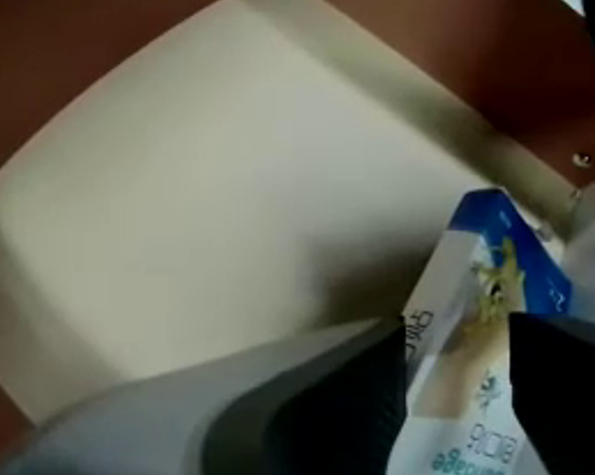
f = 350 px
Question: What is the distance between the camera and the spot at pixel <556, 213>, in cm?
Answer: About 18.8 centimeters.

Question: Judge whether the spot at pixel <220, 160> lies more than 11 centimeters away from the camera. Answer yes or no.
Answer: Yes.

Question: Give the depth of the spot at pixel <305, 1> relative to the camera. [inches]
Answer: About 8.4 inches.

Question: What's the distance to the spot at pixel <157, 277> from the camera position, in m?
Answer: About 0.172 meters.

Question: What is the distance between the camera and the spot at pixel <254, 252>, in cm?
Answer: About 17.8 centimeters.

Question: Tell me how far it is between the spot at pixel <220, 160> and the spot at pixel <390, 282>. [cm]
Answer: About 10.6 centimeters.

